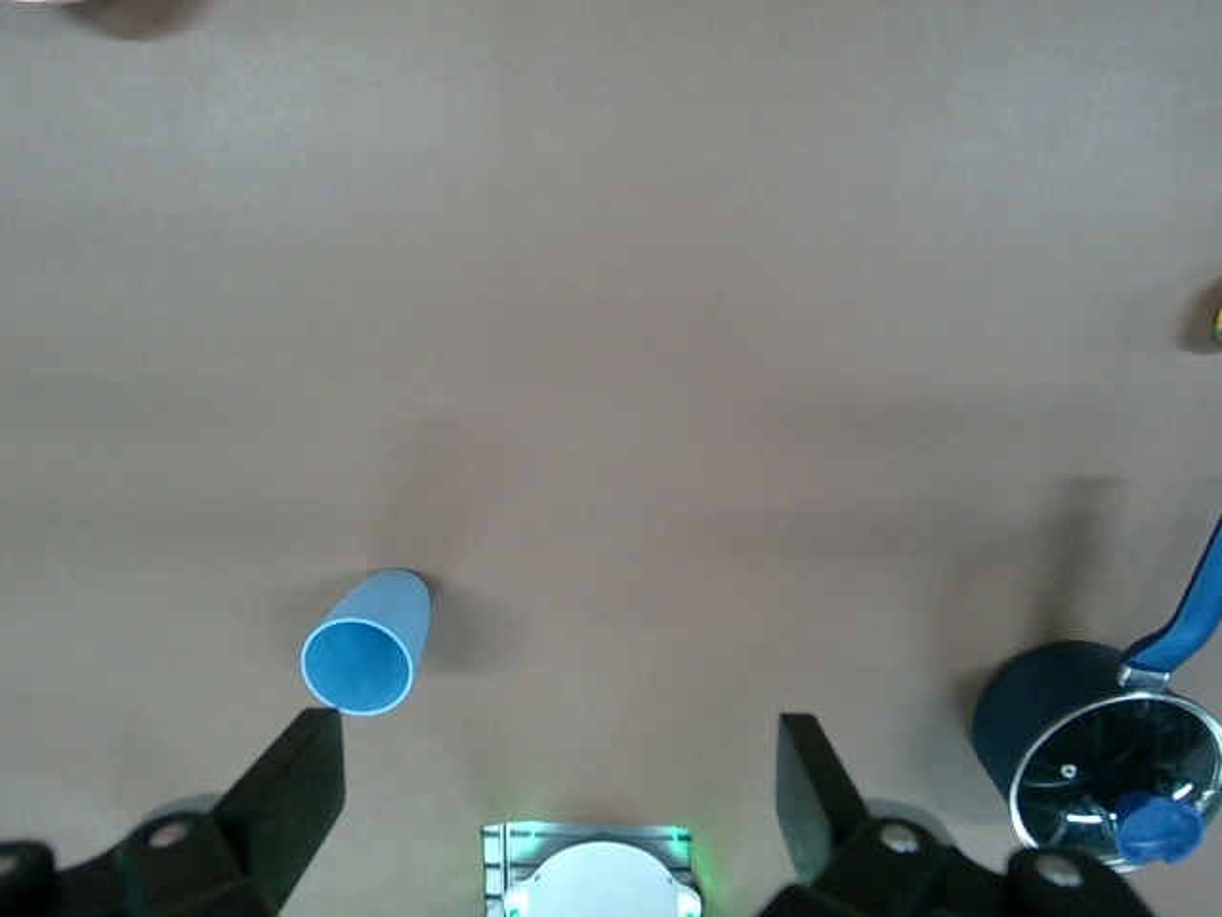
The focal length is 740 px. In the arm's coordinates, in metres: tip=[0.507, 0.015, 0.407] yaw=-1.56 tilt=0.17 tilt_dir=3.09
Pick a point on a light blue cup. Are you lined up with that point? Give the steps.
Light blue cup: pixel (363, 654)
Where the gripper would land: (600, 387)
Gap right in the image ≈ -0.184 m
Gap up in the image ≈ -0.196 m
Image right, in the arm's axes = (cos(yaw), sin(yaw)) = (cos(-1.56), sin(-1.56)) = (0.011, -1.000)
Image up, in the arm's axes = (-sin(yaw), cos(yaw)) = (1.000, 0.011)
Move = gap right × image right + gap up × image up = -0.184 × (0.011, -1.000) + (-0.196) × (1.000, 0.011) = (-0.198, 0.182) m
Goal = tip + move = (0.507, 0.015) + (-0.198, 0.182) = (0.309, 0.197) m
Distance to move = √((-0.198)² + 0.182²) = 0.269 m
Lined up (within 0.02 m)? 0.269 ≥ 0.02, so no
